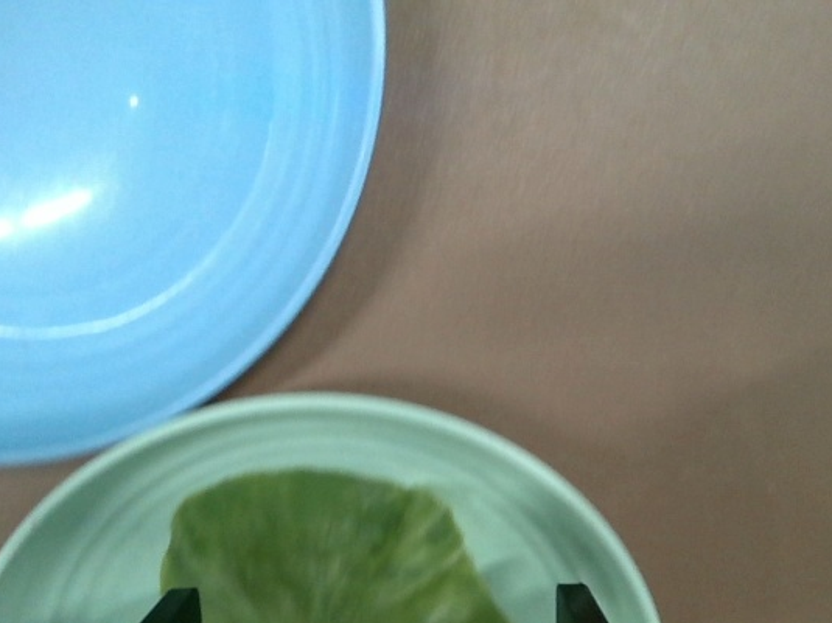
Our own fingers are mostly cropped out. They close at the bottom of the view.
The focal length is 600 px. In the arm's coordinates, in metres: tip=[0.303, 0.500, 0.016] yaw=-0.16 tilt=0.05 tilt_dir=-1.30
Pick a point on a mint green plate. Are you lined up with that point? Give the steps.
Mint green plate: at (69, 586)
Where the gripper would land: (380, 594)
Error right in the picture: about -0.091 m
Error up in the picture: about -0.002 m
Picture right, in the arm's axes = (cos(yaw), sin(yaw)) = (cos(-0.16), sin(-0.16)) = (0.987, -0.159)
Picture up, in the arm's axes = (-sin(yaw), cos(yaw)) = (0.159, 0.987)
Move = error right * picture right + error up * picture up = -0.091 * (0.987, -0.159) + (-0.002) * (0.159, 0.987) = (-0.090, 0.012) m
New position = tip + move = (0.303, 0.500) + (-0.090, 0.012) = (0.213, 0.512) m
Distance to move = sqrt((-0.090)^2 + 0.012^2) = 0.091 m
Lined up (within 0.02 m)? 0.091 >= 0.02, so no
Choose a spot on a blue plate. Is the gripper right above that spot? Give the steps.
Blue plate: at (142, 167)
Where the gripper would land: (380, 594)
Error right in the picture: about -0.061 m
Error up in the picture: about 0.116 m
Picture right, in the arm's axes = (cos(yaw), sin(yaw)) = (cos(-0.16), sin(-0.16)) = (0.987, -0.159)
Picture up, in the arm's axes = (-sin(yaw), cos(yaw)) = (0.159, 0.987)
Move = error right * picture right + error up * picture up = -0.061 * (0.987, -0.159) + 0.116 * (0.159, 0.987) = (-0.042, 0.124) m
New position = tip + move = (0.303, 0.500) + (-0.042, 0.124) = (0.261, 0.624) m
Distance to move = sqrt((-0.042)^2 + 0.124^2) = 0.131 m
Lined up (within 0.02 m)? 0.131 >= 0.02, so no
